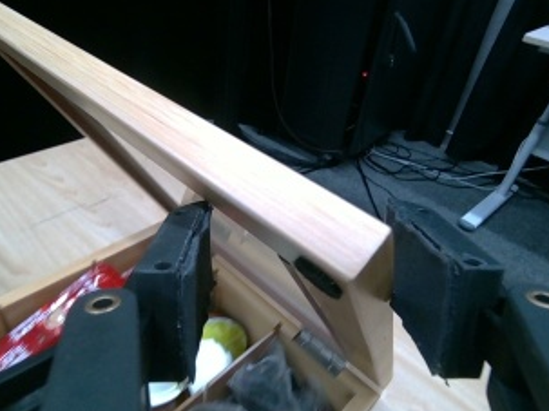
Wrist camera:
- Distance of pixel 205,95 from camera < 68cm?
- No.
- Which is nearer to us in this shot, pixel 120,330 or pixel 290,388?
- Pixel 120,330.
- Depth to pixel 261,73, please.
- 165.5cm.
